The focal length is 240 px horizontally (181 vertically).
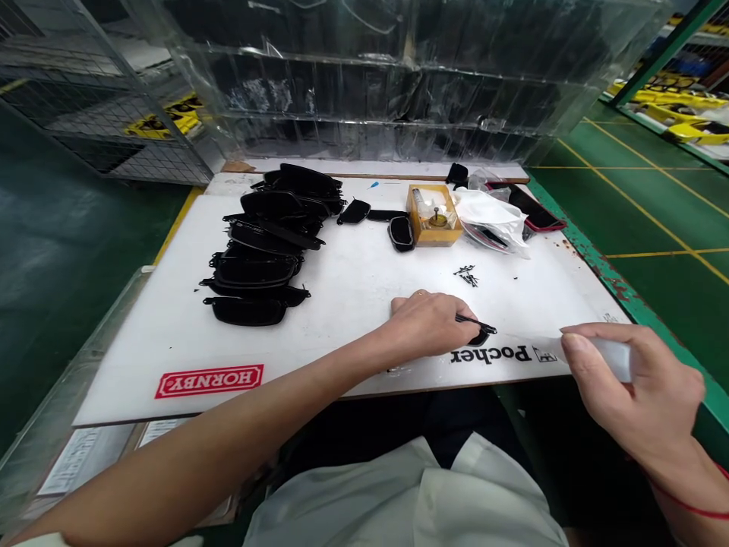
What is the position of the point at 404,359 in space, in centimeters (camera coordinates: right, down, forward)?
(3.1, 8.4, 17.0)

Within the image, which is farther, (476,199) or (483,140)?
(483,140)

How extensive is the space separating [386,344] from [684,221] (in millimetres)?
740

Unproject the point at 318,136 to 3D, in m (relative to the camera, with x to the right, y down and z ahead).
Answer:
(-0.079, -0.328, 0.440)

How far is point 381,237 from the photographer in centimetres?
35.7

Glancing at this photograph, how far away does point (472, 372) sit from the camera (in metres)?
0.24

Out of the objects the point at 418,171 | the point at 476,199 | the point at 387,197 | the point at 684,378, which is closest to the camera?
the point at 684,378

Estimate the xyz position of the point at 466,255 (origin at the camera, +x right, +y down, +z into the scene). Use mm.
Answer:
(155, -37, 335)

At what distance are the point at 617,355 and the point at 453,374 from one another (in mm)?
145

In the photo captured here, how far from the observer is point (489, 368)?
0.791 ft

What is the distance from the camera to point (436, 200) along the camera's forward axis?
1.164 feet

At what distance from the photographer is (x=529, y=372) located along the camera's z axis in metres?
0.24

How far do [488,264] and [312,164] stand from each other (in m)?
0.41

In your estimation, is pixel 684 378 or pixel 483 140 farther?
pixel 483 140

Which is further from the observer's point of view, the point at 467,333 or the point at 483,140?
the point at 483,140

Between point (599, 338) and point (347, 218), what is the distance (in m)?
0.34

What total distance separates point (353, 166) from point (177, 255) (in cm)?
36.0

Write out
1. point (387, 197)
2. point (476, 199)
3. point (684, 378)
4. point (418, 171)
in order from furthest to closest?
point (418, 171) → point (387, 197) → point (476, 199) → point (684, 378)

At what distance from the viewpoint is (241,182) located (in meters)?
0.44

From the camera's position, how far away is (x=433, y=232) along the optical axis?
306mm

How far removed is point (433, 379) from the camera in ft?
0.78

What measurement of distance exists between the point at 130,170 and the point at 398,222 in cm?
180.6

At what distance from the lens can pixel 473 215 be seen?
0.32 metres
